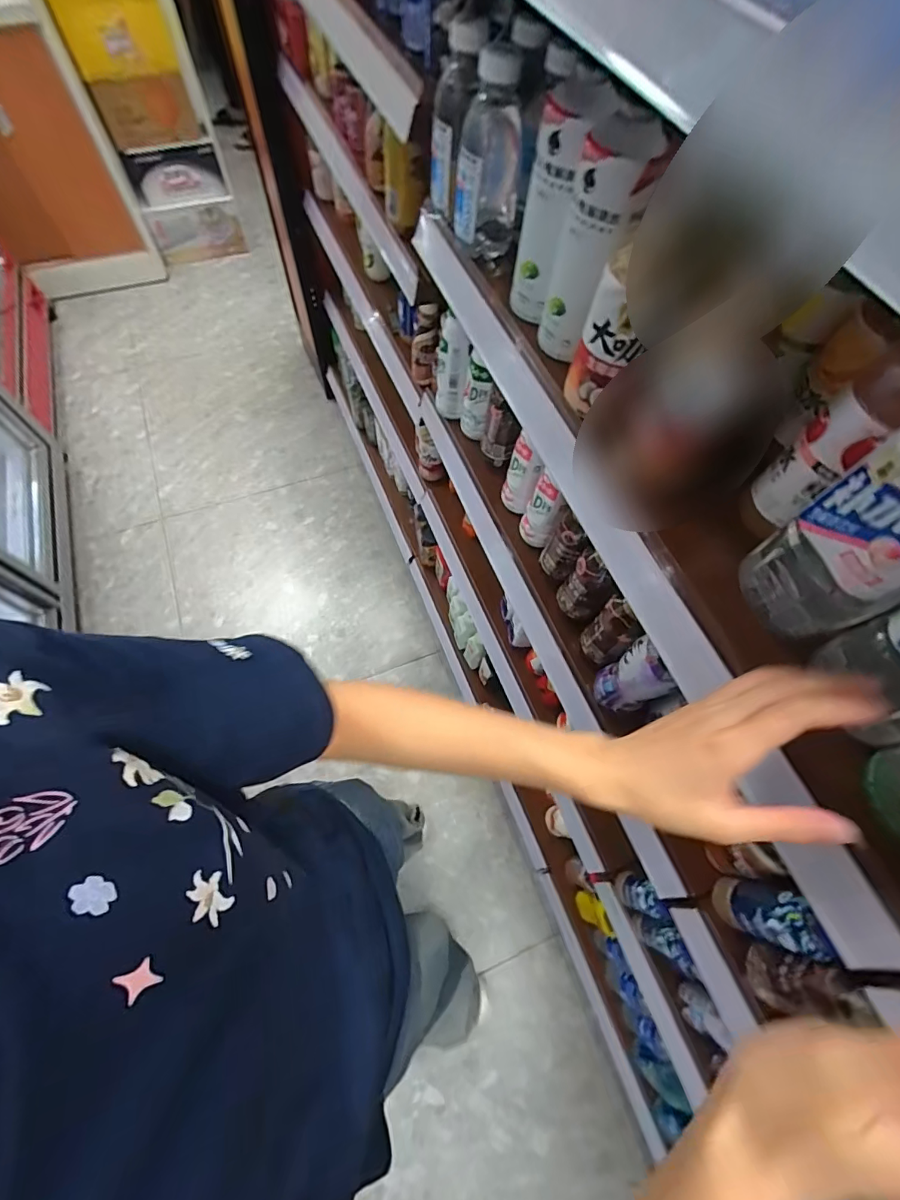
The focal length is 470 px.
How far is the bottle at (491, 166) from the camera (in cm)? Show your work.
Edges: (498, 41), (481, 258)
True span ≈ 24.9 cm
Apparent span = √((498 - 481)² + (258 - 41)²) = 218 px
Depth = focal length × true span / apparent span = 470 × 24.9 / 218 = 53.7 cm
